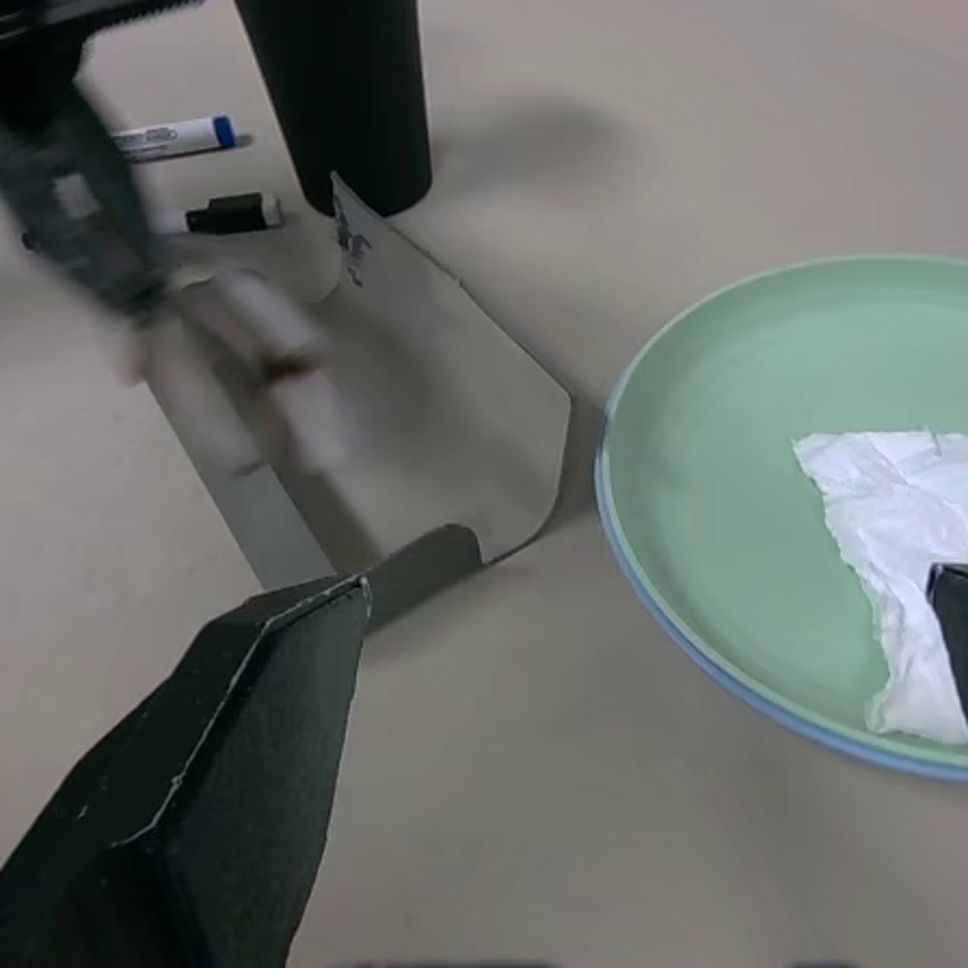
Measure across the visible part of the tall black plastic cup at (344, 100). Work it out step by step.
True size ~ 6.3 cm
Opposite edges: (273, 107), (424, 94)
Size in the image = sqrt((424 - 273)**2 + (107 - 94)**2) = 152 px
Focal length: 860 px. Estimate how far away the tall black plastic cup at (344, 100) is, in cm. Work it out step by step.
Depth = focal length * true size / size in the image = 860 * 6.3 / 152 = 35.6 cm
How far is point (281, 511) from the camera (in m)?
0.29
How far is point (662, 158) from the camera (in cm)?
40.2
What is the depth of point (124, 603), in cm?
26.4
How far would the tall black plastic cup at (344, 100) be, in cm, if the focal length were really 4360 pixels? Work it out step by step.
Depth = focal length * true size / size in the image = 4360 * 6.3 / 152 = 180.7 cm
